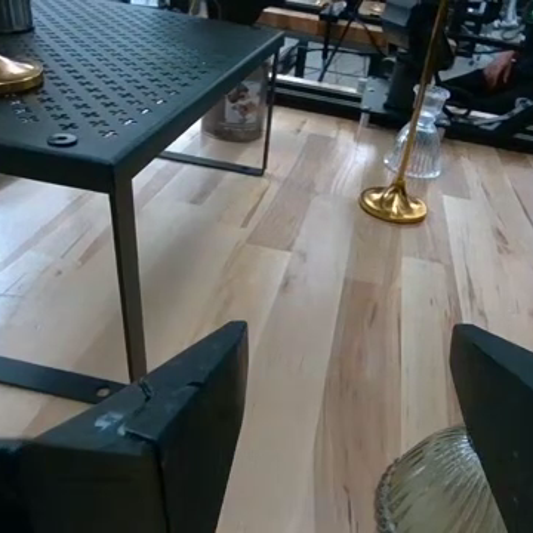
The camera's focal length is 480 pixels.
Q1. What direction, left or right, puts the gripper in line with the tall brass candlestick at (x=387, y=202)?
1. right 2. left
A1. 1.

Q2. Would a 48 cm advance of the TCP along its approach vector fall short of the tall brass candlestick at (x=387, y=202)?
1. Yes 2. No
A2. 2.

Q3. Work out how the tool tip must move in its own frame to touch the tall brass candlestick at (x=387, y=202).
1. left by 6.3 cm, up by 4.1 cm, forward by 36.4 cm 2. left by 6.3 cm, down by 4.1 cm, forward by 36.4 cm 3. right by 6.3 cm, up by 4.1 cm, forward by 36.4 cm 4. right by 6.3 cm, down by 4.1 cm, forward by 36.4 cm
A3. 4.

